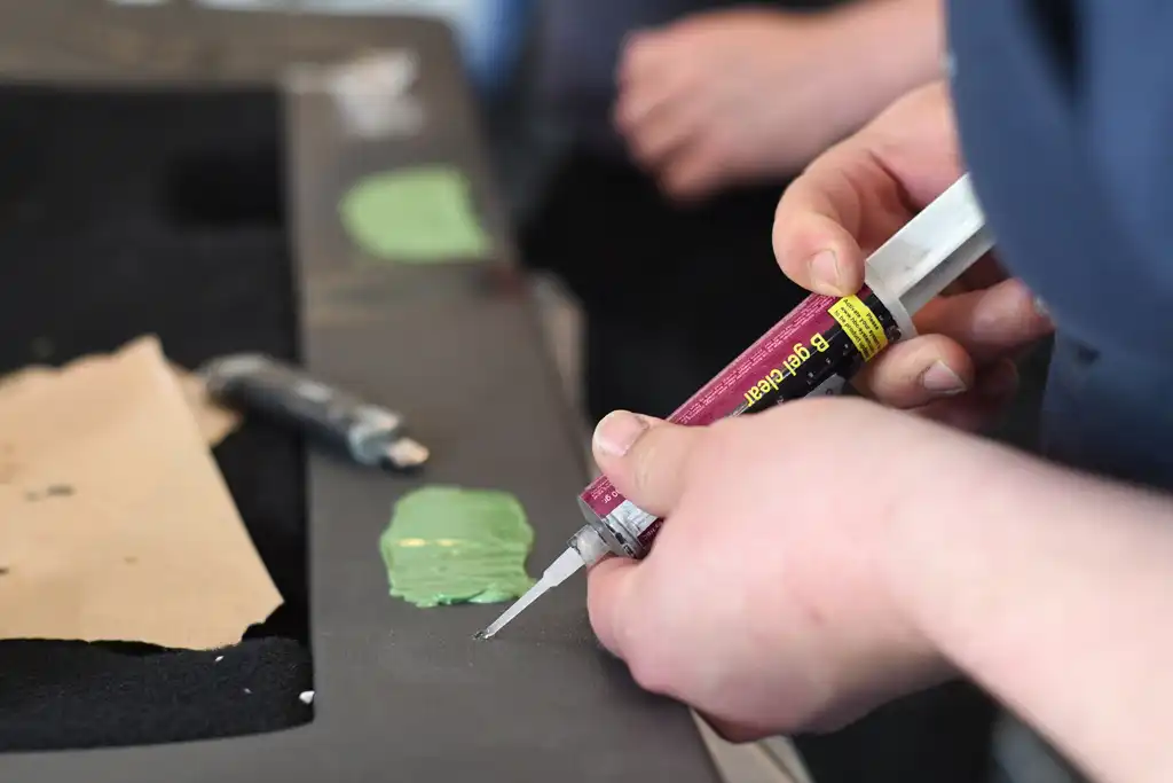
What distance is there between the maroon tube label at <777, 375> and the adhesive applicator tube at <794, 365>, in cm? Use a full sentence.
Taking depth into account, the maroon tube label at <777, 375> and the adhesive applicator tube at <794, 365> are 0.5 cm apart.
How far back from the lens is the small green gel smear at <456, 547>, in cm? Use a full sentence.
The depth of the small green gel smear at <456, 547> is 52.0 cm.
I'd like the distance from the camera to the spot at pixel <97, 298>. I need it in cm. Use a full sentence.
The spot at pixel <97, 298> is at a depth of 67.5 cm.
